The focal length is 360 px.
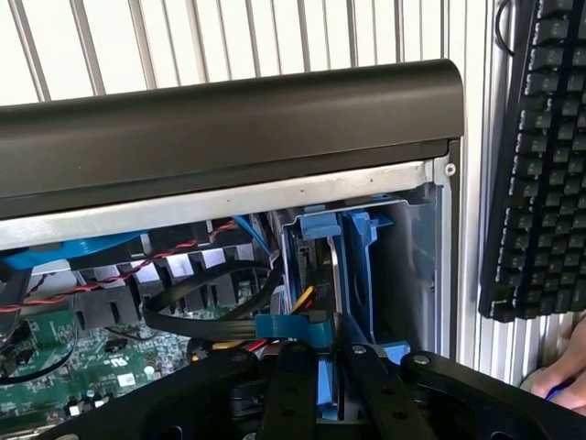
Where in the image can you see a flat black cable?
[203,326]

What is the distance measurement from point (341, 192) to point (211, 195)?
0.05m

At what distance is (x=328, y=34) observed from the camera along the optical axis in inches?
11.24

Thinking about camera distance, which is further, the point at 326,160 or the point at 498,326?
the point at 498,326

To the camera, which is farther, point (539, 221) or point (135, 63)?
point (539, 221)

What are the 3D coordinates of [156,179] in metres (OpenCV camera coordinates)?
(-0.050, -0.016, 0.130)

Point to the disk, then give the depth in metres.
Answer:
(335, 284), 0.175 metres

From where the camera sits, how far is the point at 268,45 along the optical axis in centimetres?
28.2

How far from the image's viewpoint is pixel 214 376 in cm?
9.3

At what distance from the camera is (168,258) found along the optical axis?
0.692 feet

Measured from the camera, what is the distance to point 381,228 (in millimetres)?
224

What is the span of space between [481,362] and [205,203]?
1.293ft

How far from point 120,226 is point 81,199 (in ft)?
0.05

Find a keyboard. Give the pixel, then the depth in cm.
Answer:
(540, 156), 30.4 cm

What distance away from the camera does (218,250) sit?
214 mm

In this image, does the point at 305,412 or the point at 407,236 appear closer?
the point at 305,412

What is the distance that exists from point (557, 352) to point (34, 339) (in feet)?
1.76

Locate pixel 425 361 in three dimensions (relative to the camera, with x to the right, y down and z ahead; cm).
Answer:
(3.9, 4.0, 10.4)

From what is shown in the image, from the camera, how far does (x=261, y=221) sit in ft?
0.70

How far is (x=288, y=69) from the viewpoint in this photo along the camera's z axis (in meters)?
0.29
